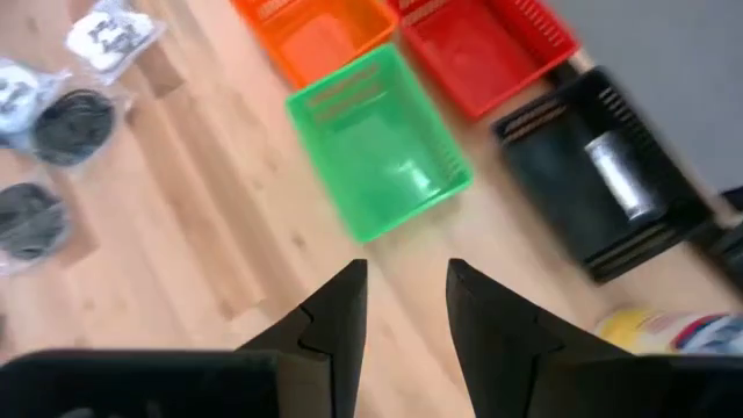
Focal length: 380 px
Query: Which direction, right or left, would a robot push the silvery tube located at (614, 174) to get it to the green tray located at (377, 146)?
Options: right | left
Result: left
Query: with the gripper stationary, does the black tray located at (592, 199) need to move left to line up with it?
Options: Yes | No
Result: Yes
